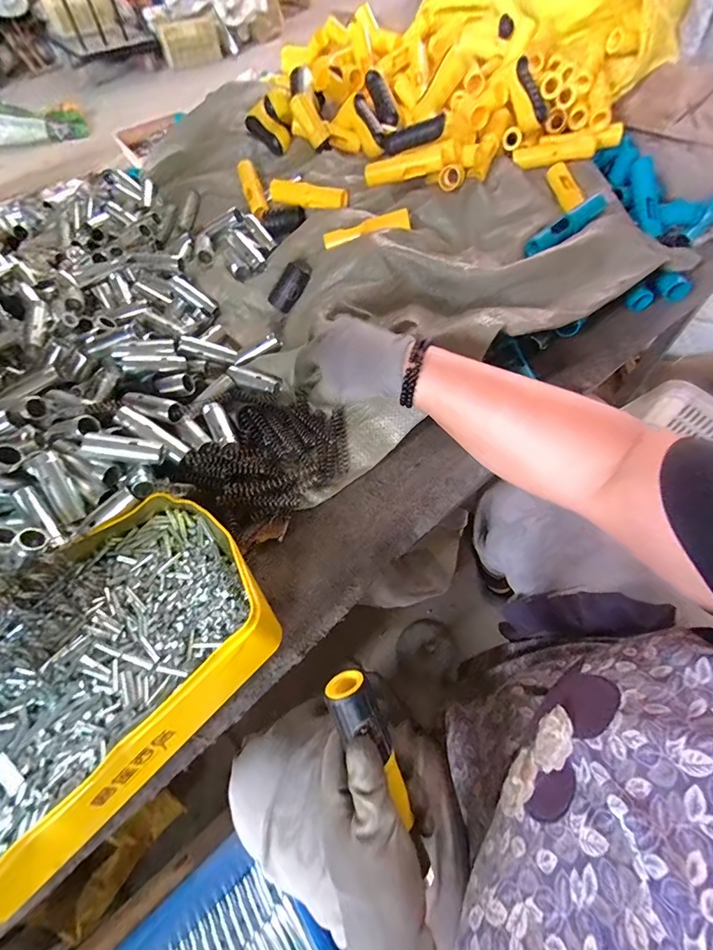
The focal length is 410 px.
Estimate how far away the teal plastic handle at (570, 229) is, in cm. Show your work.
Endpoints: (523, 255), (607, 200)
True size ≈ 13.9 cm
Apparent size = √((607 − 523)² + (255 − 200)²) = 100 px
Depth = focal length × true size / apparent size = 410 × 13.9 / 100 = 57.0 cm
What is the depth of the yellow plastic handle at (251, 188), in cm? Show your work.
Endpoints: (241, 160), (262, 216)
True size ≈ 9.9 cm
Apparent size = √((262 − 241)² + (216 − 160)²) = 60 px
Depth = focal length × true size / apparent size = 410 × 9.9 / 60 = 67.7 cm
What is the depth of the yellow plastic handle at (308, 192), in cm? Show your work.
Endpoints: (268, 189), (348, 202)
True size ≈ 12.5 cm
Apparent size = √((348 − 268)² + (202 − 189)²) = 81 px
Depth = focal length × true size / apparent size = 410 × 12.5 / 81 = 63.3 cm
